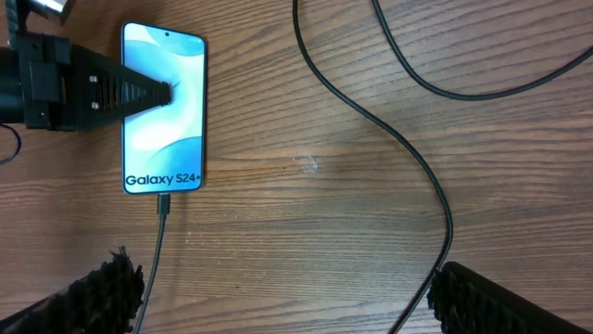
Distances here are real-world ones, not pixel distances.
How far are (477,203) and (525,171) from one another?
46 mm

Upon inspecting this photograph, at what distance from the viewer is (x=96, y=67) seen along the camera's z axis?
0.243 m

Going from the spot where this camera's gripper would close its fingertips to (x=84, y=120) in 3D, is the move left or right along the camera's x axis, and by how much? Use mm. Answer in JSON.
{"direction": "left", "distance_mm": 169}

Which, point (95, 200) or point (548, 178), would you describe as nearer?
point (548, 178)

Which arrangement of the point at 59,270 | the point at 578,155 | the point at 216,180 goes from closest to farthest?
the point at 578,155 → the point at 216,180 → the point at 59,270

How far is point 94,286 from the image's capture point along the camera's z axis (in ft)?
0.241

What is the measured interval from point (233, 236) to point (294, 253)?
0.233 ft

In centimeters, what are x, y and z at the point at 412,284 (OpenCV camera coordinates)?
(11.5, 11.4, 28.8)

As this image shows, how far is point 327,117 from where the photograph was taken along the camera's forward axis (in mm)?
288

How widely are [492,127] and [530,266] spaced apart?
12.6cm

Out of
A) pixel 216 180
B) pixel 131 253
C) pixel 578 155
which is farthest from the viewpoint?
pixel 131 253

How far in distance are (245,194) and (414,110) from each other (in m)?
0.186

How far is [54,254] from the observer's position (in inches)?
16.19

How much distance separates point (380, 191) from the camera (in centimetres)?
28.4

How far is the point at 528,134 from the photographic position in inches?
9.69

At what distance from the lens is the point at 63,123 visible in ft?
0.773

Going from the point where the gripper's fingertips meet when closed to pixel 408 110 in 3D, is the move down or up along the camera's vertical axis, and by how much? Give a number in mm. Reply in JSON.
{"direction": "up", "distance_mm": 84}

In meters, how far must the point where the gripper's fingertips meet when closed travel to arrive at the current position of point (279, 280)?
0.247

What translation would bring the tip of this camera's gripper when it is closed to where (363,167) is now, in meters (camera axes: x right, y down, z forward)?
(0.066, -0.033, 0.190)

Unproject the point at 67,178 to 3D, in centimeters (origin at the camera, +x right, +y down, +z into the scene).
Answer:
(-29.3, 1.6, 38.5)

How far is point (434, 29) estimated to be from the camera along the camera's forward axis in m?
0.254

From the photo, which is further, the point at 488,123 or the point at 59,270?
the point at 59,270

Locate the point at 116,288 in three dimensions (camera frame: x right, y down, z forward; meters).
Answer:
(-0.048, 0.033, 0.080)

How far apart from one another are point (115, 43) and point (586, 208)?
0.484 meters

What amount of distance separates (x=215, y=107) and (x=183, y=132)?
0.136 ft

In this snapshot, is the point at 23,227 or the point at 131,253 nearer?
the point at 131,253

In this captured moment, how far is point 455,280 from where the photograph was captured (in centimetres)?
8.6
